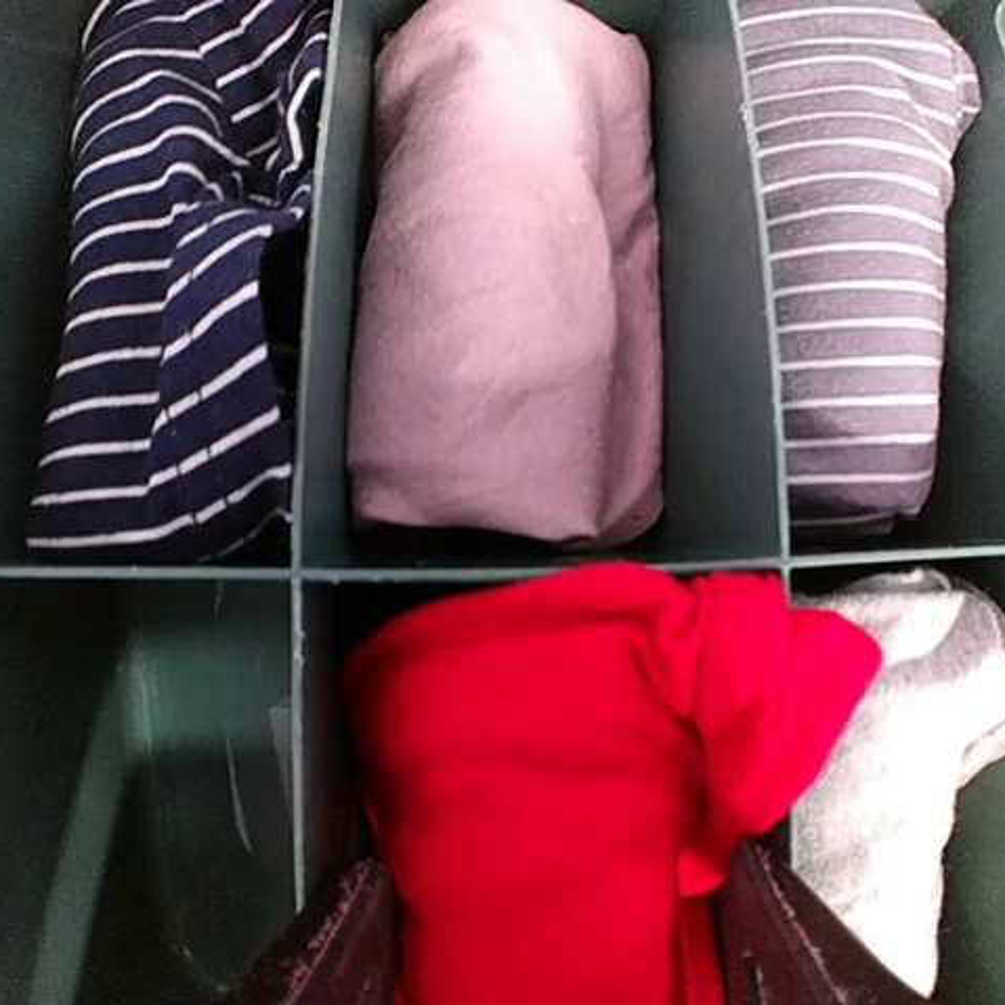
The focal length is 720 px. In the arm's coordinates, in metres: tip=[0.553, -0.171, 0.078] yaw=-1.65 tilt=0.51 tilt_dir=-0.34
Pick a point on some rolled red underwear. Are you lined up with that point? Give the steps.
Rolled red underwear: at (563, 777)
Where the gripper would land: (561, 888)
Error right in the image ≈ -0.003 m
Error up in the image ≈ 0.023 m
Image right, in the arm's axes = (cos(yaw), sin(yaw)) = (cos(-1.65), sin(-1.65)) = (-0.079, -0.997)
Image up, in the arm's axes = (-sin(yaw), cos(yaw)) = (0.997, -0.079)
Move = error right * image right + error up * image up = -0.003 * (-0.079, -0.997) + 0.023 * (0.997, -0.079) = (0.023, 0.001) m
New position = tip + move = (0.553, -0.171) + (0.023, 0.001) = (0.576, -0.170) m
Distance to move = sqrt(0.023^2 + 0.001^2) = 0.023 m
Lined up (within 0.02 m)? 0.023 >= 0.02, so no
